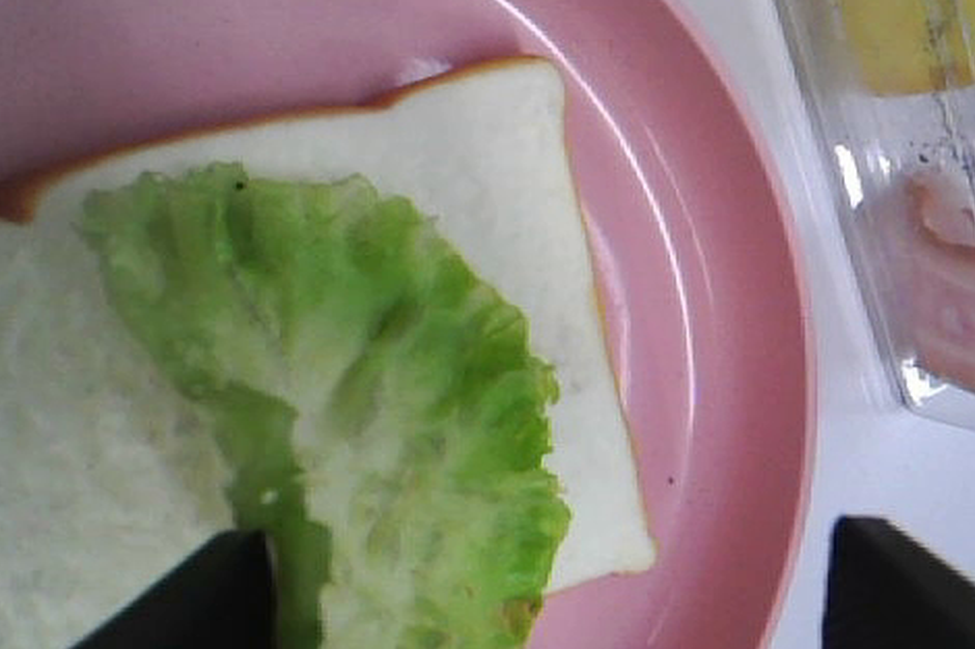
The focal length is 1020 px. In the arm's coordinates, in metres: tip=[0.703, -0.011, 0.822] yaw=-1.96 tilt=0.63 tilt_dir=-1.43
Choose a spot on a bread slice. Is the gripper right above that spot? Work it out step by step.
Bread slice: at (57, 473)
Where the gripper would land: (336, 490)
Error right in the picture ≈ -0.042 m
Error up in the picture ≈ 0.008 m
Picture right, in the arm's axes = (cos(yaw), sin(yaw)) = (cos(-1.96), sin(-1.96)) = (-0.379, -0.925)
Picture up, in the arm's axes = (-sin(yaw), cos(yaw)) = (0.925, -0.379)
Move = error right × picture right + error up × picture up = -0.042 × (-0.379, -0.925) + 0.008 × (0.925, -0.379) = (0.023, 0.036) m
Target = tip + move = (0.703, -0.011) + (0.023, 0.036) = (0.726, 0.025) m
Distance to move = √(0.023² + 0.036²) = 0.043 m
Lined up (within 0.02 m)? 0.043 ≥ 0.02, so no
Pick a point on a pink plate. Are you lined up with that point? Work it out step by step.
Pink plate: at (75, 13)
Where the gripper would land: (336, 490)
Error right in the picture ≈ -0.036 m
Error up in the picture ≈ 0.078 m
Picture right, in the arm's axes = (cos(yaw), sin(yaw)) = (cos(-1.96), sin(-1.96)) = (-0.379, -0.925)
Picture up, in the arm's axes = (-sin(yaw), cos(yaw)) = (0.925, -0.379)
Move = error right × picture right + error up × picture up = -0.036 × (-0.379, -0.925) + 0.078 × (0.925, -0.379) = (0.086, 0.004) m
Target = tip + move = (0.703, -0.011) + (0.086, 0.004) = (0.789, -0.007) m
Distance to move = √(0.086² + 0.004²) = 0.086 m
Lined up (within 0.02 m)? 0.086 ≥ 0.02, so no
